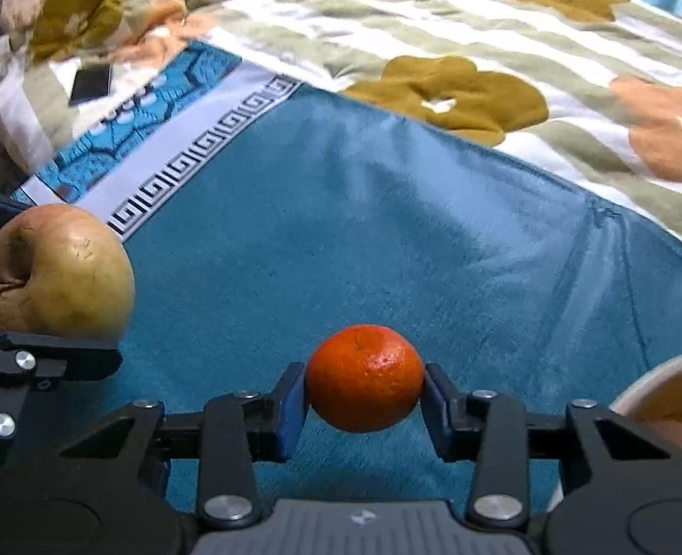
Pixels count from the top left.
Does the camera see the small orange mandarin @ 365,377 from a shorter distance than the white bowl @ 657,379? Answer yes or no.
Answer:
Yes.
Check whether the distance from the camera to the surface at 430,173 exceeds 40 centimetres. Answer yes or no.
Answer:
No.
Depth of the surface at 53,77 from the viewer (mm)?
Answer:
732 millimetres.
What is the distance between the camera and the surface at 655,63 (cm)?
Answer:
63.5 centimetres.
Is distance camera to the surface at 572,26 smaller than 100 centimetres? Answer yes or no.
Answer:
Yes.
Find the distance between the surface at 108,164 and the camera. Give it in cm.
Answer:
29.6 centimetres.
